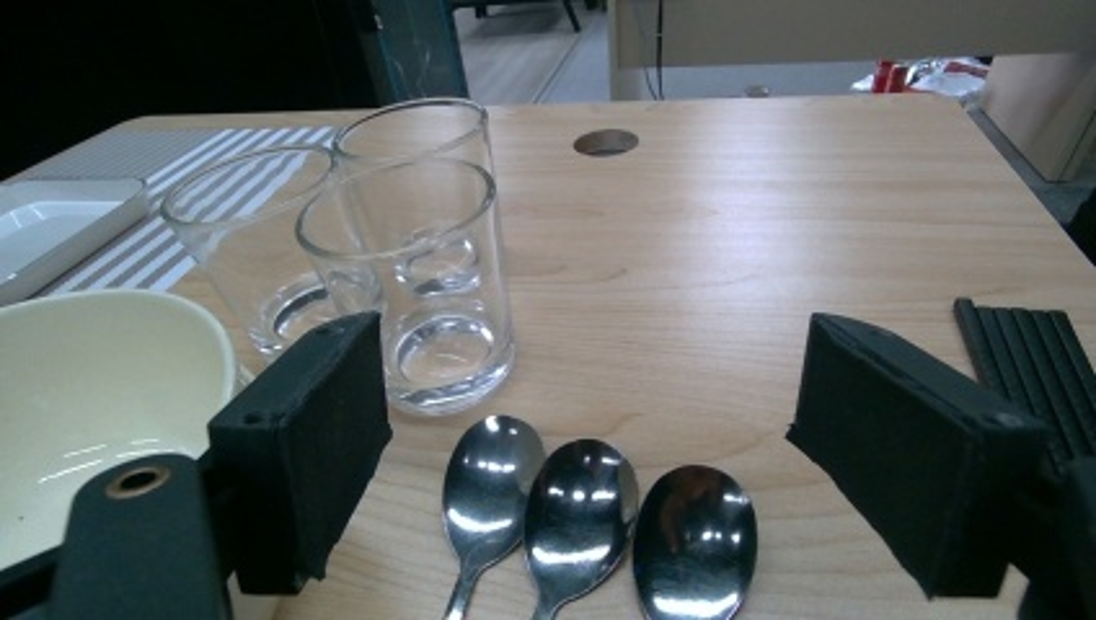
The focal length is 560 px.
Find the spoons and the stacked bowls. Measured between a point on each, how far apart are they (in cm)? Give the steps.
Spoons: pixel (582, 515), depth ≈ 17.5 cm
Stacked bowls: pixel (104, 388), depth ≈ 18.1 cm
Offset across the image ≈ 16.0 cm
Depth offset = 18.1 − 17.5 = 0.6 cm
Total distance = √(offset across the image² + depth offset²) = √(16.0² + 0.6²) = 16.0 cm
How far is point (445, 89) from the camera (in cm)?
193.1
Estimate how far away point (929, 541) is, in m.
0.066
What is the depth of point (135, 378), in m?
0.181
